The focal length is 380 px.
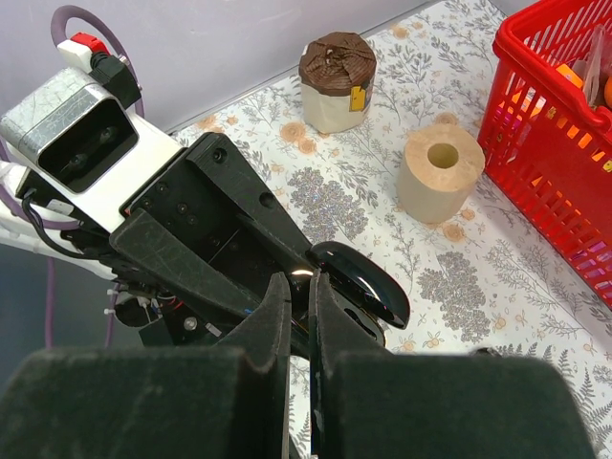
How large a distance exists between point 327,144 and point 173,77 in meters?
0.302

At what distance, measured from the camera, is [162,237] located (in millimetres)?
177

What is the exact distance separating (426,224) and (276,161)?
0.269 meters

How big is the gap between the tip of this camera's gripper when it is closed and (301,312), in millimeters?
26

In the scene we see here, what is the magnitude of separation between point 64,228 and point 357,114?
46.8 cm

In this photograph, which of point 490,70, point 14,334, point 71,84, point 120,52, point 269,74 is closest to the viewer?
point 71,84

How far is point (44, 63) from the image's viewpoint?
539 mm

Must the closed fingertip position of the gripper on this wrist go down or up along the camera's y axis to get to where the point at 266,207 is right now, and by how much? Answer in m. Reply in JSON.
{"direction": "up", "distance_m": 0.033}

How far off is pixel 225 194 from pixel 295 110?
1.761ft

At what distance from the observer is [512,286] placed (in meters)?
0.530

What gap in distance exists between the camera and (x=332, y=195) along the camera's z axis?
24.16 inches

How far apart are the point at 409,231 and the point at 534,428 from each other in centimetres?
56.5

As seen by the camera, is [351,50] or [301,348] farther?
[351,50]

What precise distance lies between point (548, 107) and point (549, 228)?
0.638 ft

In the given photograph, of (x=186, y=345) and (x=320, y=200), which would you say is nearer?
(x=186, y=345)

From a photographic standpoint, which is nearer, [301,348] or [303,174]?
[301,348]

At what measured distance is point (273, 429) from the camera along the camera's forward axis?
0.064 meters

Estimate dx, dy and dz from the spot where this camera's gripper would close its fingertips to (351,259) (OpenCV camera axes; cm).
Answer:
(2.0, -0.8, 0.9)

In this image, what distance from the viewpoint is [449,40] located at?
2.330ft

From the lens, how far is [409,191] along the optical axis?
53.4 cm

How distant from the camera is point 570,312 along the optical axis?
1.673 ft

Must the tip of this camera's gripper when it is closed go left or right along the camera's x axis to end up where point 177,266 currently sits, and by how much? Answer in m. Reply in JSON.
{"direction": "left", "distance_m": 0.060}

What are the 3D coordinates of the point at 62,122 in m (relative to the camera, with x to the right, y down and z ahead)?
(-0.096, -0.044, 0.146)

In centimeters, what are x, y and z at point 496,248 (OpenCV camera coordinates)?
(28.2, 2.1, 55.3)

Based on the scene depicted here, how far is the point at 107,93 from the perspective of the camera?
0.154 metres

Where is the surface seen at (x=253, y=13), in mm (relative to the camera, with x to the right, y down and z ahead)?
(-90, -377, 639)

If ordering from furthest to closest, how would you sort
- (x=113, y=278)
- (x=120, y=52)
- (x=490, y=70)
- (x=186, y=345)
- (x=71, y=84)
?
(x=490, y=70) > (x=186, y=345) > (x=113, y=278) > (x=120, y=52) > (x=71, y=84)
